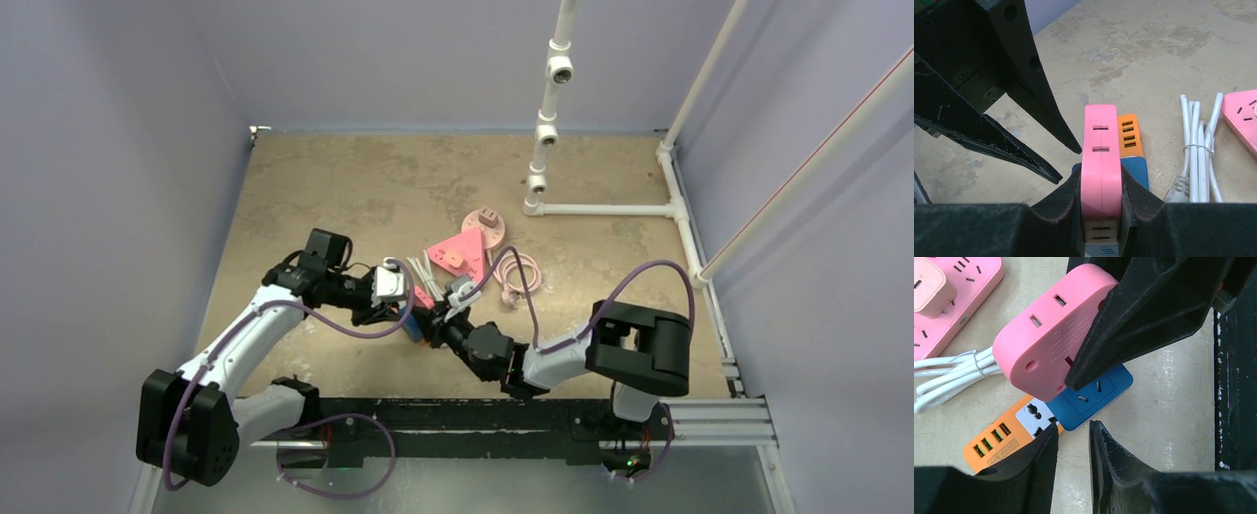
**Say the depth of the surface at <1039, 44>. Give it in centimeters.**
54.9

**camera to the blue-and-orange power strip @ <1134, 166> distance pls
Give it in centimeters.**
17.1

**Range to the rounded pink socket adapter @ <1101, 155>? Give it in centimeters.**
10.0

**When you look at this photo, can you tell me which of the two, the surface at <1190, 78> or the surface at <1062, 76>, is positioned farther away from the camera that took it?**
surface at <1062, 76>

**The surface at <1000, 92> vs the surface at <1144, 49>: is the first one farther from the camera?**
No.

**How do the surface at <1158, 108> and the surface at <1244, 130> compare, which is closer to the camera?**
surface at <1244, 130>

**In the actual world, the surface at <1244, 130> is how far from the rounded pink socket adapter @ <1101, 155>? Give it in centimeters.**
19.6

